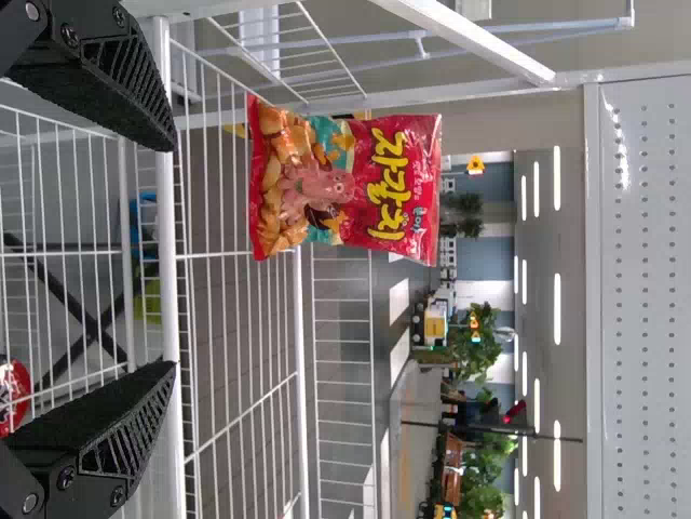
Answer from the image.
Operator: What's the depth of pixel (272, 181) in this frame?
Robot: About 431 mm.
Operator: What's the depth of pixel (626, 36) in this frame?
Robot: About 1302 mm.
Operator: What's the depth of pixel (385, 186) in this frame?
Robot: About 453 mm.
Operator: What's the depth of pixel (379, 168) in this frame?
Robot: About 452 mm.
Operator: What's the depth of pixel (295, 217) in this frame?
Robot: About 452 mm.
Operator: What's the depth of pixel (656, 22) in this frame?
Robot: About 1280 mm.
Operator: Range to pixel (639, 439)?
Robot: About 457 mm.
